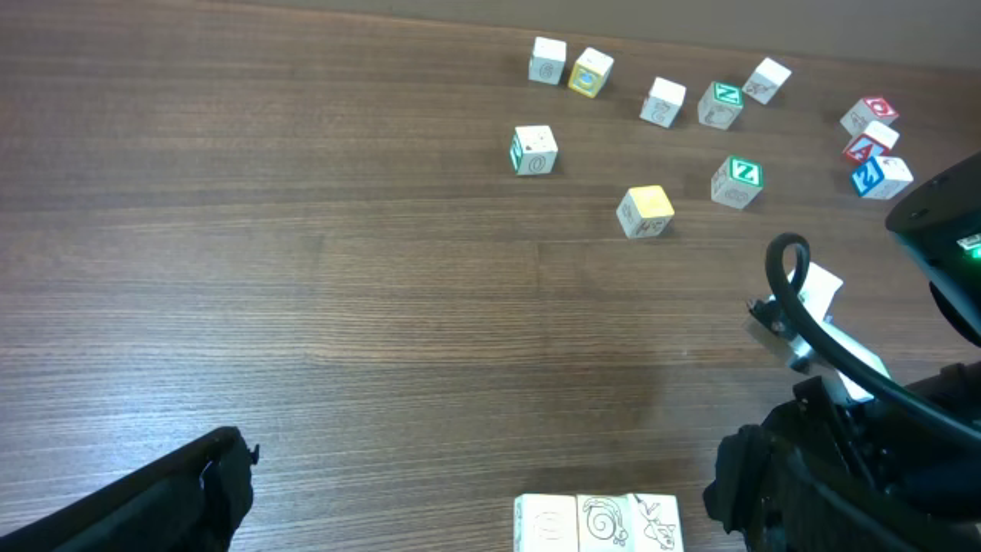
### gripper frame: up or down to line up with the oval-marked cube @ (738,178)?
You'd move down.

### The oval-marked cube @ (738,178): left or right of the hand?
Looks like right.

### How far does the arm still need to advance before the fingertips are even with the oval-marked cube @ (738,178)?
Around 34.8 cm forward.

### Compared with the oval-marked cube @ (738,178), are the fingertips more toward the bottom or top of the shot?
The fingertips are closer to the bottom edge than the oval-marked cube @ (738,178).

